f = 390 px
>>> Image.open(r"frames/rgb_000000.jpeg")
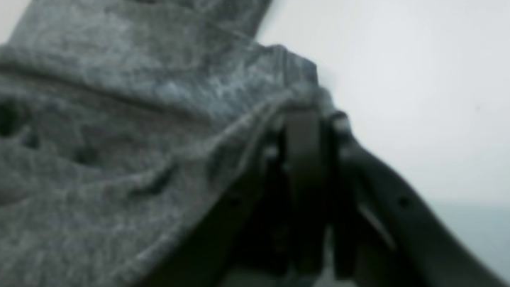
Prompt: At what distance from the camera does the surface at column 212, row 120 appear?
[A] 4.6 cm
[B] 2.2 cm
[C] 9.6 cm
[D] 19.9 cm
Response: D

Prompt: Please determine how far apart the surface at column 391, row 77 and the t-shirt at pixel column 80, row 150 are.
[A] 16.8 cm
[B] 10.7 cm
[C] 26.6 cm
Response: A

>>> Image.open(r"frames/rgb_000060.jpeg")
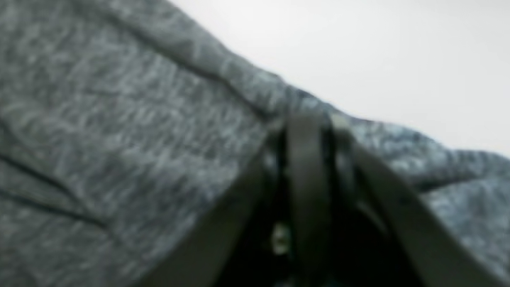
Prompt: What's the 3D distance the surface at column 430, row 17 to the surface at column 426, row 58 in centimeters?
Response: 1.4 cm

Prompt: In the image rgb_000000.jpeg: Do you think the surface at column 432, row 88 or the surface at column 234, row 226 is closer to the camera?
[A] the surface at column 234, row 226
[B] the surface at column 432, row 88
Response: A

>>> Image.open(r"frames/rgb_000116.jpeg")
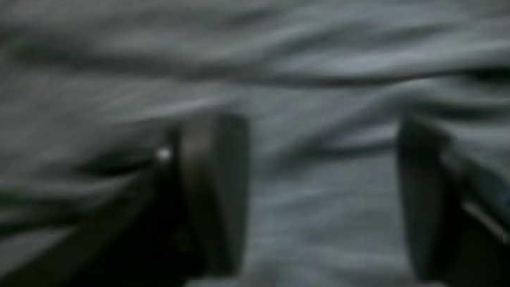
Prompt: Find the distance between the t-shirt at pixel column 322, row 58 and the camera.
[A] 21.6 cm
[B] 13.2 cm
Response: A

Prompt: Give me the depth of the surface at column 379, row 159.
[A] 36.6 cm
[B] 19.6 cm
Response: B

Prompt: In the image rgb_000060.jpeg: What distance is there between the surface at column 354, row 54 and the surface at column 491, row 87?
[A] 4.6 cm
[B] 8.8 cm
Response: A

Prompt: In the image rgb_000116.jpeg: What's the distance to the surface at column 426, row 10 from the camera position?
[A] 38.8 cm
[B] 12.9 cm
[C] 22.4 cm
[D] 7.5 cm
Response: C

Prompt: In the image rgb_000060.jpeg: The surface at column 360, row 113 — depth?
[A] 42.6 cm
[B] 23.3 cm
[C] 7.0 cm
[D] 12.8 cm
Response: D

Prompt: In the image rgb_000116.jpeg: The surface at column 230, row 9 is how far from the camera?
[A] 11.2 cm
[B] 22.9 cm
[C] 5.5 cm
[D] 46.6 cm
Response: B

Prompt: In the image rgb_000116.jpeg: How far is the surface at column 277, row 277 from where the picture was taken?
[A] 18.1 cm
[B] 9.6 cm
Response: A

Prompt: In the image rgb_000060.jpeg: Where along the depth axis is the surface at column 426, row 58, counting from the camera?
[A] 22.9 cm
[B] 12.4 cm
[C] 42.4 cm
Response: B

